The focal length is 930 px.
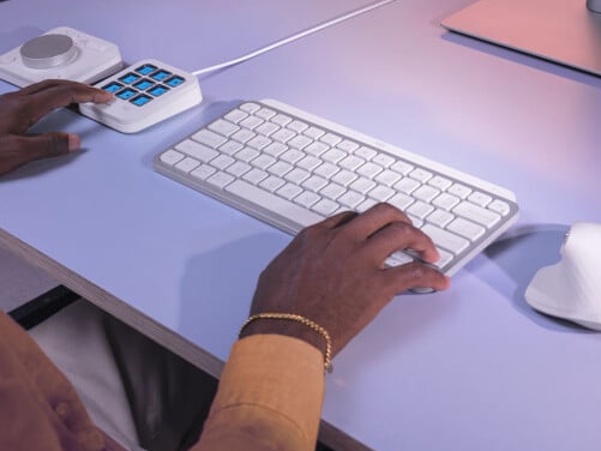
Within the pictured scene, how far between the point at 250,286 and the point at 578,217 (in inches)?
10.9

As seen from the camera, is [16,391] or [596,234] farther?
[596,234]

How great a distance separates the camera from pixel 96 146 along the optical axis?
918 mm

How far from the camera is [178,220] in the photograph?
31.6 inches

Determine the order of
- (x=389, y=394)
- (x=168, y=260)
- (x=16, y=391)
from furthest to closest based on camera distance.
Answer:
(x=168, y=260) > (x=389, y=394) > (x=16, y=391)

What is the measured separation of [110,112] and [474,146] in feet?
1.18

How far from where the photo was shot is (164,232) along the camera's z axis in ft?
2.59

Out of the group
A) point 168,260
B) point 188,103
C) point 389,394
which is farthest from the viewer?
point 188,103

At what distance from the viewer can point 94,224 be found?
0.81m

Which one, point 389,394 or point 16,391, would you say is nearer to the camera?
point 16,391

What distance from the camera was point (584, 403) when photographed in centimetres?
60

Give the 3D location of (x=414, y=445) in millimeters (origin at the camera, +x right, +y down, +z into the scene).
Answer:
(72, 138, 588)

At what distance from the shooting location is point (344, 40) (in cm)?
106

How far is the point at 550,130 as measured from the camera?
2.87 feet

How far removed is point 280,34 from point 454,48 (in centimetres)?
20

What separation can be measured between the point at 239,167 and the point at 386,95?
20 cm

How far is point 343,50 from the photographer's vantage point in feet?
3.40

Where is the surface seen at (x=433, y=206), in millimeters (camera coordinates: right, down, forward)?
(109, -15, 758)

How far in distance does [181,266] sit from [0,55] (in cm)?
46

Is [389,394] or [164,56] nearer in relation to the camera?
[389,394]

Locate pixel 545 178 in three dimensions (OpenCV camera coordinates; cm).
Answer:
(22, -4, 81)

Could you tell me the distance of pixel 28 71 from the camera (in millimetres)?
1005

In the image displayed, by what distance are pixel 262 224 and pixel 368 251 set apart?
13cm
